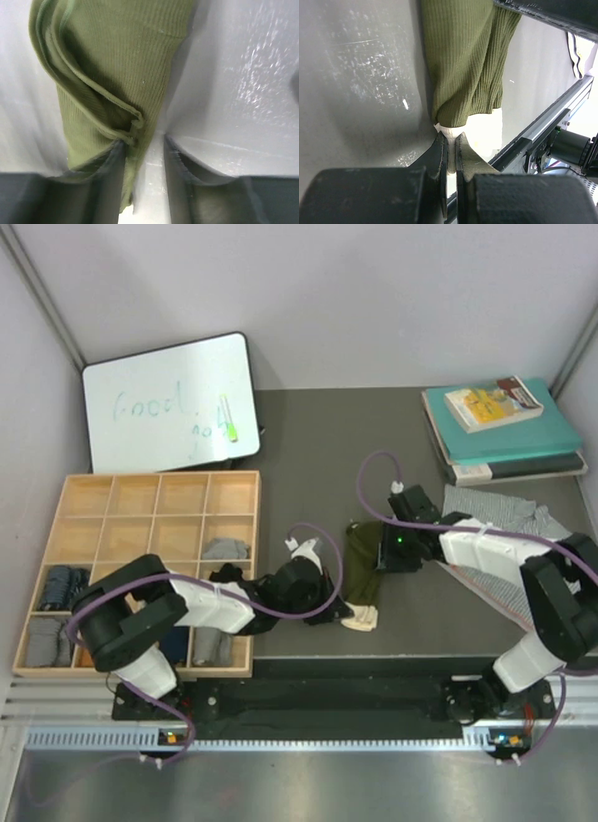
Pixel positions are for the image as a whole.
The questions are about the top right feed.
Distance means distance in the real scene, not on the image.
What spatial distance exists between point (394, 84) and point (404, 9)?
42mm

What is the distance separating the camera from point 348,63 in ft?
0.294

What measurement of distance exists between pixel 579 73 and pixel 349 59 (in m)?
0.444

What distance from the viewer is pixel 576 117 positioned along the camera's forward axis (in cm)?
53.9

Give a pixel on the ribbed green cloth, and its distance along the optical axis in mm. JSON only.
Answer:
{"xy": [467, 61], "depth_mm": 122}

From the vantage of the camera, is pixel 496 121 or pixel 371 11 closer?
pixel 371 11

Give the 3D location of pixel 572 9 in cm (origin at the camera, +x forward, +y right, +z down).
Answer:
(10.1, 6.8, -5.8)

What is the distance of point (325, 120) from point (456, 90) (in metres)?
0.078

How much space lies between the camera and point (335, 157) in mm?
98

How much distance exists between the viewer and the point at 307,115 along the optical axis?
84 mm

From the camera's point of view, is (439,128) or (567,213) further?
(439,128)

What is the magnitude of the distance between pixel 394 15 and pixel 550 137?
35.2 cm

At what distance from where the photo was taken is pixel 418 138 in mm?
136

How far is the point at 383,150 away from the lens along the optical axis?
11.9 centimetres

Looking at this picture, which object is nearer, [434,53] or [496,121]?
[434,53]

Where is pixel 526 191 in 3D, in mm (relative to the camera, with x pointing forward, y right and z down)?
(31, 13, 14)

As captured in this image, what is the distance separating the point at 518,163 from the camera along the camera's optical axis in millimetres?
294

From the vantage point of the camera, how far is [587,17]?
9.8 cm
